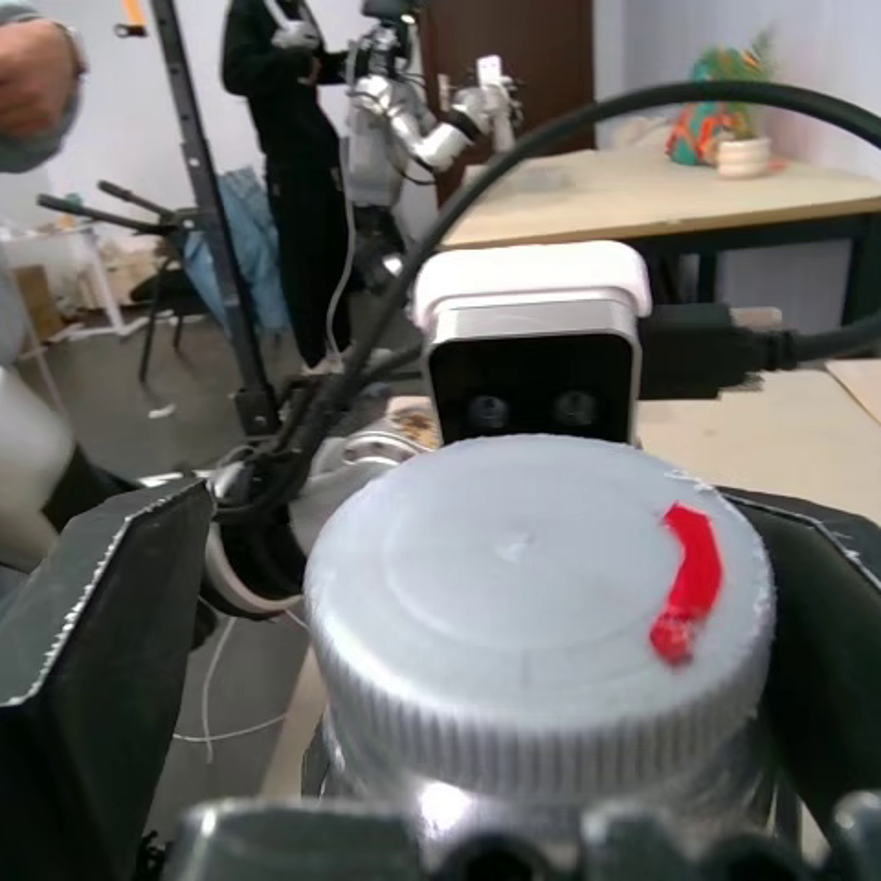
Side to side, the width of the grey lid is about 4.5cm.
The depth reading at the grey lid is 7.2cm.
